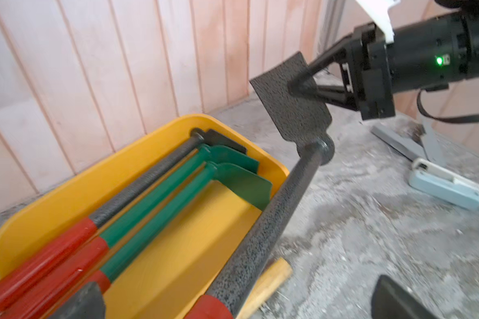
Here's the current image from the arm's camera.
The distance from the fingertips to the yellow box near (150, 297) is 30.8 cm.
The forward distance from the fingertips along the gripper's pointing direction to the speckled grey shaft near (234, 282) is 4.0 cm.
The depth of the red handle near (9, 288) is 26.5 cm.
In this image, the red handle near (9, 288) sits on the gripper's left.
